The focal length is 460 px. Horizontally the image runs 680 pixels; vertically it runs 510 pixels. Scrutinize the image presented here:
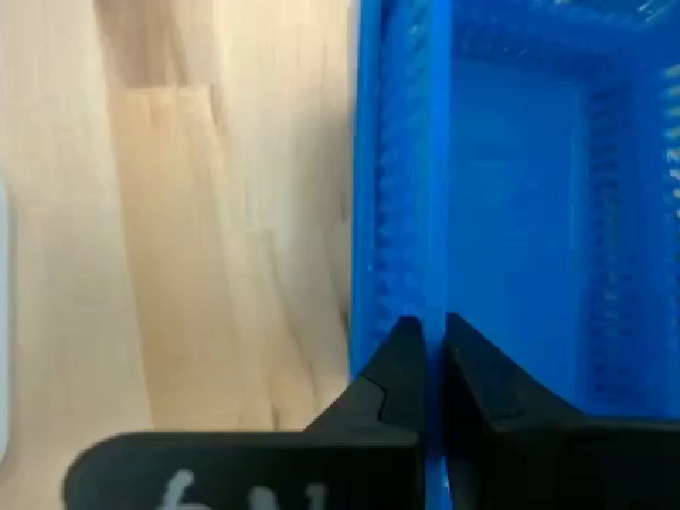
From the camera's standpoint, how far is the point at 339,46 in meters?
0.21

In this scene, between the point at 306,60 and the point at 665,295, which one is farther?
the point at 306,60

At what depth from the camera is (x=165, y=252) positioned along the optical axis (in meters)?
0.18

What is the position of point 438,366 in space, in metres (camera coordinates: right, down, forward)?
(0.019, 0.021, 0.087)

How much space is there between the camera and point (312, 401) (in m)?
0.19

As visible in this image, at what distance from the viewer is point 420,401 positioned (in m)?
0.06

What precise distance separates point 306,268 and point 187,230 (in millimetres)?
50

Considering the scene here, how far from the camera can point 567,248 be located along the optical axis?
17.6 centimetres

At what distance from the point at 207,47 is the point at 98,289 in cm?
10.8

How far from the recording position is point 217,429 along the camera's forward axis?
7.10 inches

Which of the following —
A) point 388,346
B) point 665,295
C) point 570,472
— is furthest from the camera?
point 665,295

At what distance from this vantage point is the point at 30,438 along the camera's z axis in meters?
0.17

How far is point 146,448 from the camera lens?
0.117 ft

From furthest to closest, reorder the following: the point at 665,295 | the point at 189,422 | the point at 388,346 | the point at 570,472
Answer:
the point at 189,422 → the point at 665,295 → the point at 388,346 → the point at 570,472

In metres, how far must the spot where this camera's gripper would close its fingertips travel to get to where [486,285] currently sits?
0.07

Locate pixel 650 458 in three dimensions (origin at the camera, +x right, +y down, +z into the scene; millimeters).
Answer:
(24, 15, 33)

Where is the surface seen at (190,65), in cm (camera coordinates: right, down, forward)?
(-6.2, -7.9, 19.4)

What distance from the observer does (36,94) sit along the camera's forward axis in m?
0.18

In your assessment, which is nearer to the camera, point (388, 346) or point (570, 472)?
point (570, 472)

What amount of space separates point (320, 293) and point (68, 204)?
102mm

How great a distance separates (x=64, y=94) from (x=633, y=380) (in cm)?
24.1

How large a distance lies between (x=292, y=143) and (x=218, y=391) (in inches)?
4.19

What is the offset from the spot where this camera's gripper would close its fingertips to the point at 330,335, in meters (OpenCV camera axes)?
(-0.022, 0.015, 0.085)

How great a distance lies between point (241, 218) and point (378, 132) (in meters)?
0.08

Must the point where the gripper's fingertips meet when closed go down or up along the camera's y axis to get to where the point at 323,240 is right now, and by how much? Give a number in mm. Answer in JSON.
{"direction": "up", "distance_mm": 25}

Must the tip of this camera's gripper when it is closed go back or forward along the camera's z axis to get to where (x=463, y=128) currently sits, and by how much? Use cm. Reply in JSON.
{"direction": "forward", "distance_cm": 5.9}

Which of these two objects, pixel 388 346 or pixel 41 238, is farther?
pixel 41 238
